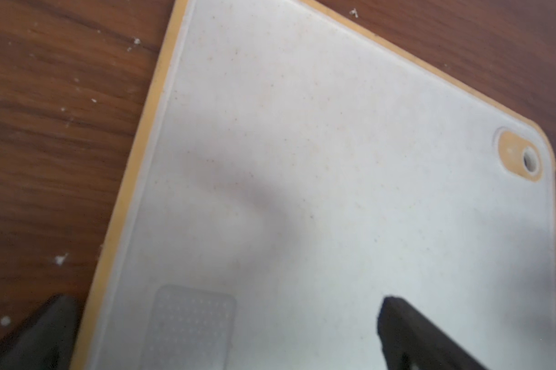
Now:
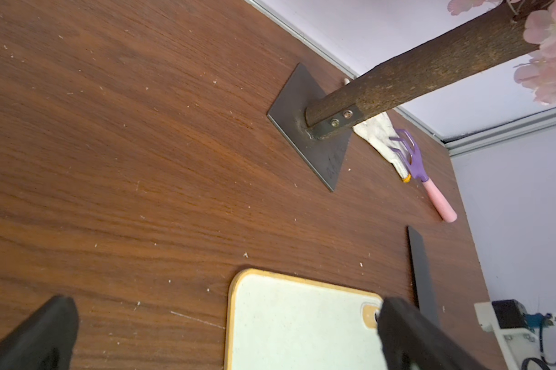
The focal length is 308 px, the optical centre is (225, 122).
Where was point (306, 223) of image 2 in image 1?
out of view
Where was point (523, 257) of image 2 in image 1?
out of view
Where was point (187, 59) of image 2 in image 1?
out of view
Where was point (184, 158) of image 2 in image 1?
out of view
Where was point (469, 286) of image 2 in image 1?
out of view
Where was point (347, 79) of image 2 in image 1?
out of view
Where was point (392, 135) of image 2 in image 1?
out of view
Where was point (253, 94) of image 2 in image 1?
out of view
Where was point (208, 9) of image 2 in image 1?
out of view
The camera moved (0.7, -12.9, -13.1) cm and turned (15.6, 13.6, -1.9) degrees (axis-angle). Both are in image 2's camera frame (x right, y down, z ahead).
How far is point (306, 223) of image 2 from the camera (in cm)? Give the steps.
Same point in image 1: out of view, so can't triangulate
Estimated depth: about 37.5 cm
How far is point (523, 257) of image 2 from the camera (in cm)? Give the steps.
Same point in image 1: out of view, so can't triangulate
Estimated depth: about 63.1 cm
